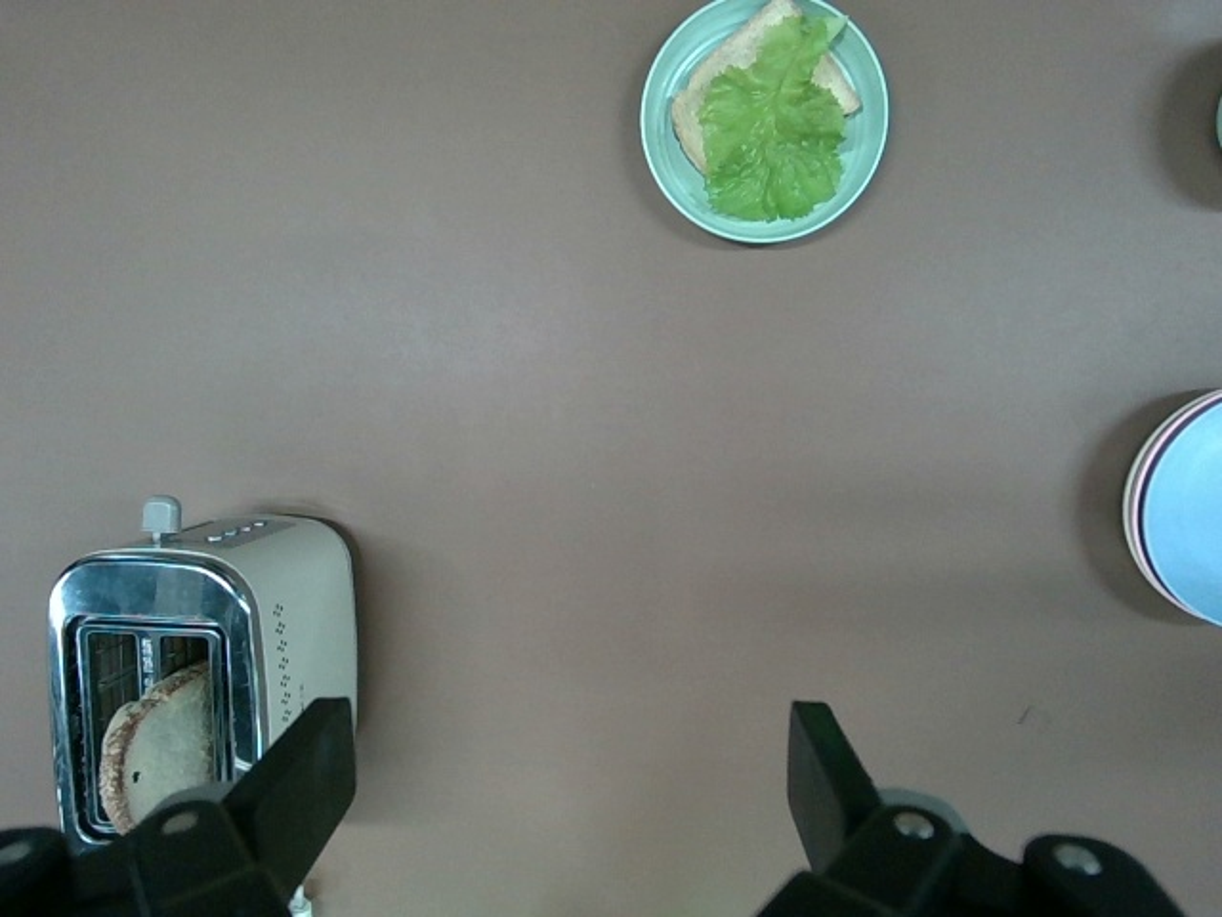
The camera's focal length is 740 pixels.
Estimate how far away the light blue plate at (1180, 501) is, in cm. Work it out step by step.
Physical size: about 14.1 cm
Opposite edges: (1180, 428), (1180, 604)
Size in the image = 604 - 428 = 176 px
Distance from the camera = focal length * physical size / size in the image = 740 * 14.1 / 176 = 59.3 cm
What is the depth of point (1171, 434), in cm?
57.8
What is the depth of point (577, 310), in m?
0.63
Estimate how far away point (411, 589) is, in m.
0.66
